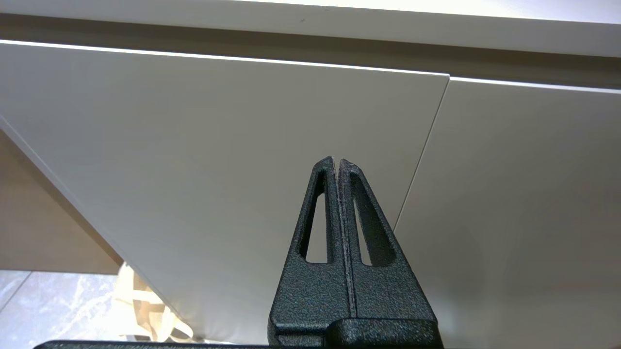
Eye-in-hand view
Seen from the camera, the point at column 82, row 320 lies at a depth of 97.3 cm.
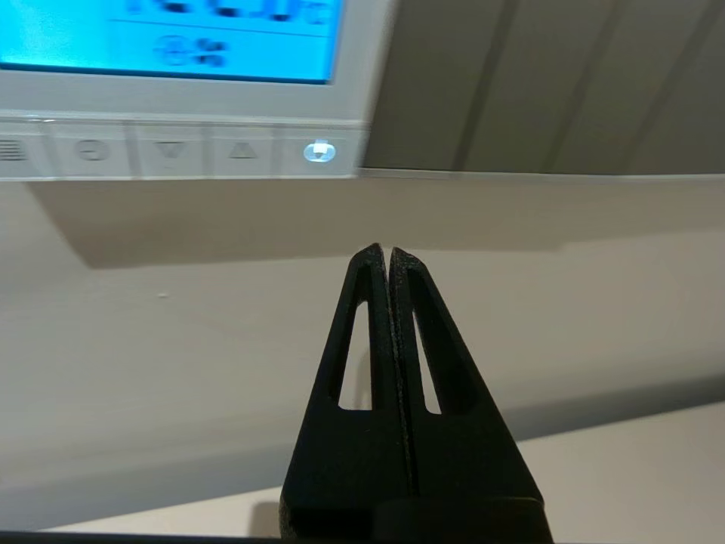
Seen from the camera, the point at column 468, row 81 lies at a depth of 12.4 cm.
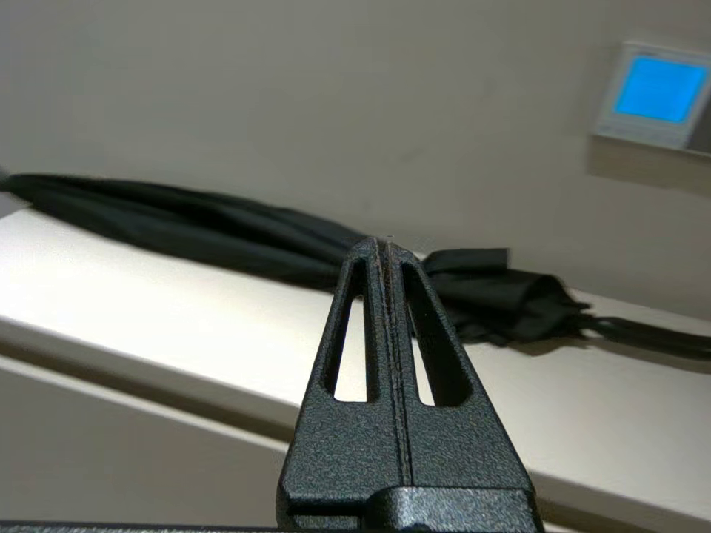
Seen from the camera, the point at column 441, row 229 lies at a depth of 58.8 cm.
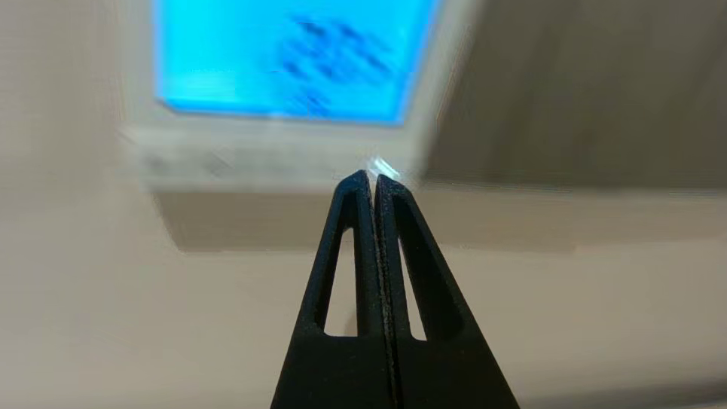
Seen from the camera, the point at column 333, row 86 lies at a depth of 13.5 cm.
